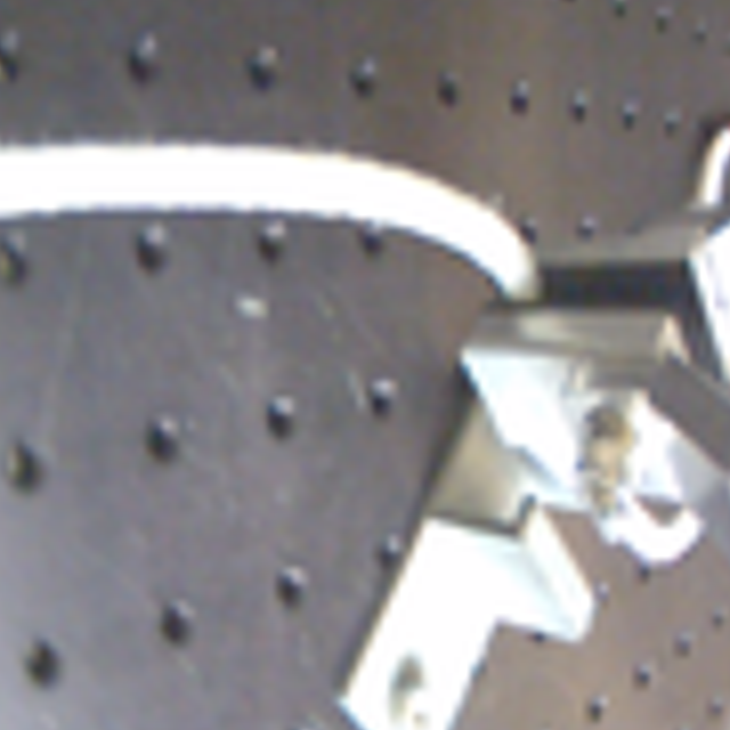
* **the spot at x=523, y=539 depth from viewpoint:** 0.159 meters
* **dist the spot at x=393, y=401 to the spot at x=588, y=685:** 0.092 meters
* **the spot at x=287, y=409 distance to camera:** 0.157 meters
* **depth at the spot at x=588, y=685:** 0.218 meters
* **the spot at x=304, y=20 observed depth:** 0.159 meters
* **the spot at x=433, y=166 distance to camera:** 0.181 meters
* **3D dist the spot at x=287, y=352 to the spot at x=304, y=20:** 0.048 meters
